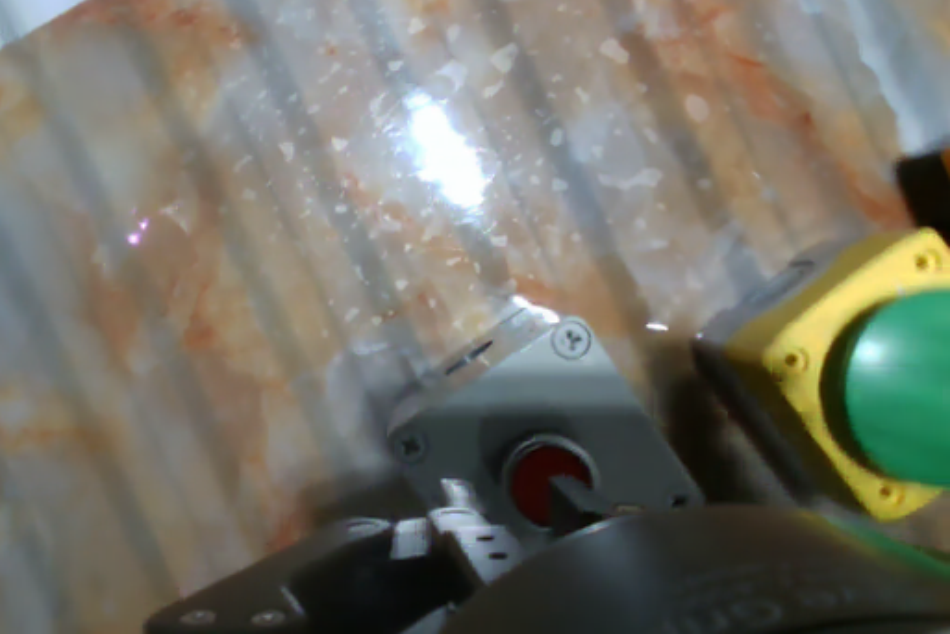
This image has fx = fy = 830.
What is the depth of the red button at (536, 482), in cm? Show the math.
Physical size ≈ 2.3 cm
Edge pixels: (515, 503), (572, 451)
Size in pixels = √((572 - 515)² + (503 - 451)²) = 77 px
Distance = focal length · physical size / size in pixels = 830 · 2.3 / 77 = 24.8 cm
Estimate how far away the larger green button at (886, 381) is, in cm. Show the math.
Physical size ≈ 5.1 cm
Edge pixels: (886, 304), (886, 473)
Size in pixels = 473 - 304 = 169 px
Distance = focal length · physical size / size in pixels = 830 · 5.1 / 169 = 25.0 cm
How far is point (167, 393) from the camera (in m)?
0.353
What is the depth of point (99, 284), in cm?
35.2
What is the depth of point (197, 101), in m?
0.346
